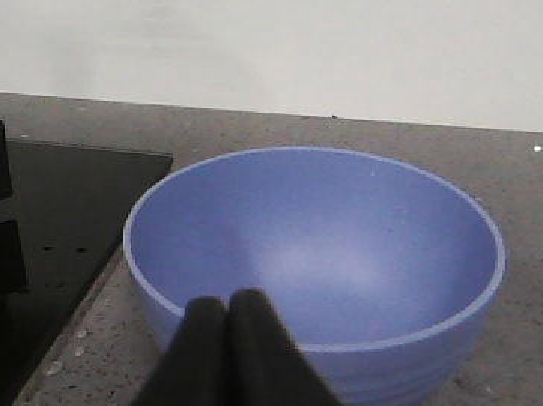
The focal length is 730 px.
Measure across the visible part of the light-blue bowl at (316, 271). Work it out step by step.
Real size ≈ 14.6 cm
Edge pixels: (138, 201), (479, 328)
Size in pixels = √((479 − 138)² + (328 − 201)²) = 364 px
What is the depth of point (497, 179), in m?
0.484
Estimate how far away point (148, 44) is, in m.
0.613
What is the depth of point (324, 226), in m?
0.360
